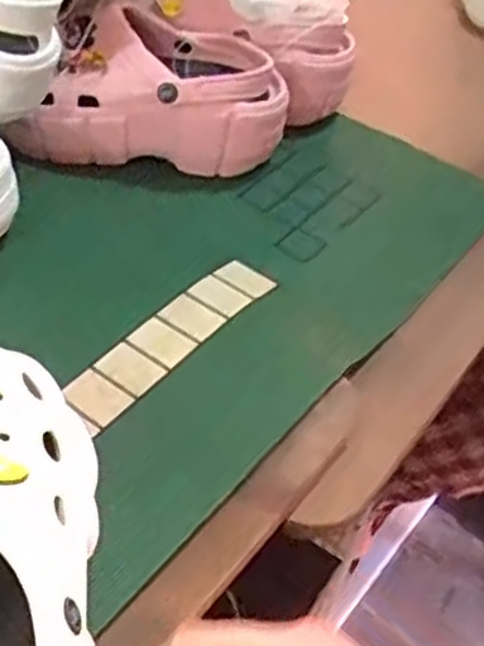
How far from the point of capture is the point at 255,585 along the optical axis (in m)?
0.838

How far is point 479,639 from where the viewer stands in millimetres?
1101

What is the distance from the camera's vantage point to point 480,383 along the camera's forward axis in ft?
2.711

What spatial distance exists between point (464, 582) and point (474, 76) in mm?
691

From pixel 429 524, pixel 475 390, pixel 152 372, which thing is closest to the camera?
pixel 152 372

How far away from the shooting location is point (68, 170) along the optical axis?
0.662 m

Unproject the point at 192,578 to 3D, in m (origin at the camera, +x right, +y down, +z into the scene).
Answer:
(-0.026, 0.134, 0.433)

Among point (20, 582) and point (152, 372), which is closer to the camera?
point (20, 582)

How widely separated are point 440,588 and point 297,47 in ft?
2.589

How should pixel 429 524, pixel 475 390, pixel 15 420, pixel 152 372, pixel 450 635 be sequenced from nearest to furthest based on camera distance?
pixel 15 420
pixel 152 372
pixel 475 390
pixel 450 635
pixel 429 524

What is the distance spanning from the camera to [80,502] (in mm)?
397

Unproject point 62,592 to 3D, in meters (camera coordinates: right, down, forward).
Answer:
(-0.075, 0.112, 0.339)

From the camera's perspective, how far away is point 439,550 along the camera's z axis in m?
1.217

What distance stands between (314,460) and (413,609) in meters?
0.702

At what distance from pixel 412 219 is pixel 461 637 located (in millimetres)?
662

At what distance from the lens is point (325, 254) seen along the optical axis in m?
0.648

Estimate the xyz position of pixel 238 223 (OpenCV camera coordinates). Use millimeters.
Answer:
(-3, -77, 642)

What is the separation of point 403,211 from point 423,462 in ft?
1.203

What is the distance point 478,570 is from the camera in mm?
1218

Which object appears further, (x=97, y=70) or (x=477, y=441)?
(x=477, y=441)

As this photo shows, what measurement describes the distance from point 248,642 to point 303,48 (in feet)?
1.811

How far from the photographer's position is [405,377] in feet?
1.815
